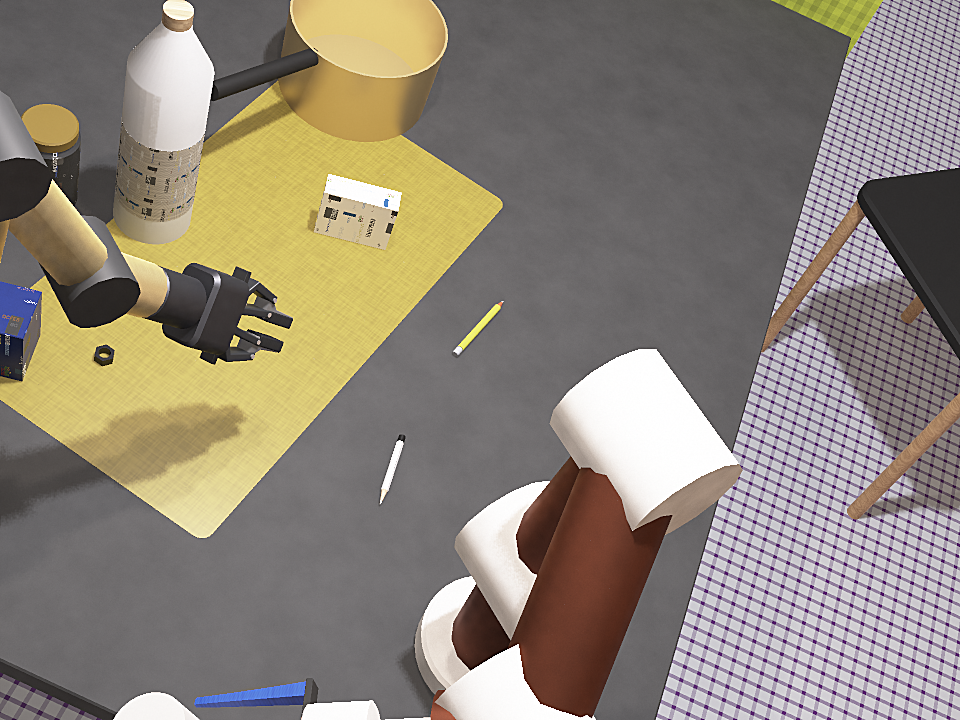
The span of the box at (357, 212) from edge to edge is 0.09 m.
